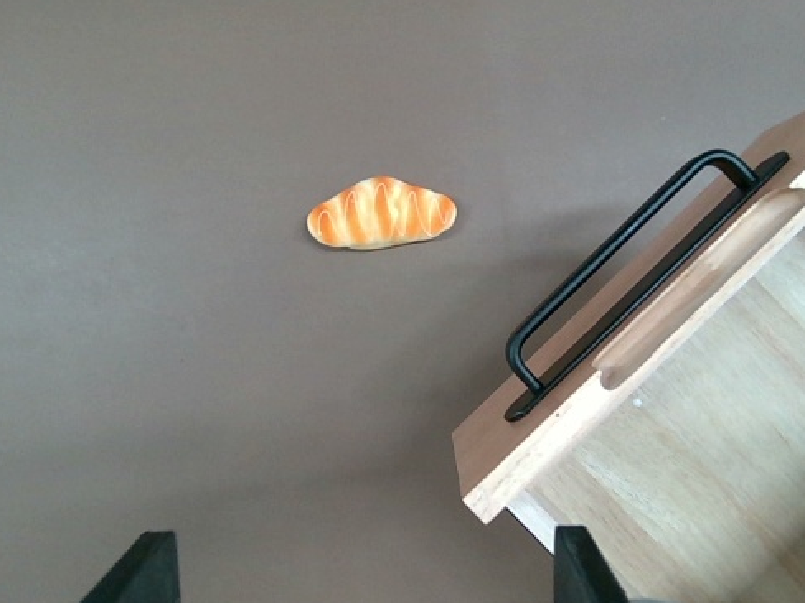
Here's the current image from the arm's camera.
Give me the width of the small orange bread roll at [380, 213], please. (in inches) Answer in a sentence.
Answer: To fit around the small orange bread roll at [380, 213], the fingers should spread 2.5 in.
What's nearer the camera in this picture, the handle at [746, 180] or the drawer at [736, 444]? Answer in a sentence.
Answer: The handle at [746, 180] and the drawer at [736, 444] differ in depth, and the closer of them is the handle.
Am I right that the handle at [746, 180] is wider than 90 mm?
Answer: No
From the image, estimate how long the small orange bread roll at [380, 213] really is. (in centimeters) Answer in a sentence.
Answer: Physically, the small orange bread roll at [380, 213] is about 13.1 cm in length.
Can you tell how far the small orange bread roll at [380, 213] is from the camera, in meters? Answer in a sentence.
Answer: The small orange bread roll at [380, 213] is at a depth of 0.565 m.
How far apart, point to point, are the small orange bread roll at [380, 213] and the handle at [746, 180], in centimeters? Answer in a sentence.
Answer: A string stretched from the small orange bread roll at [380, 213] to the handle at [746, 180] would measure 30.7 cm.
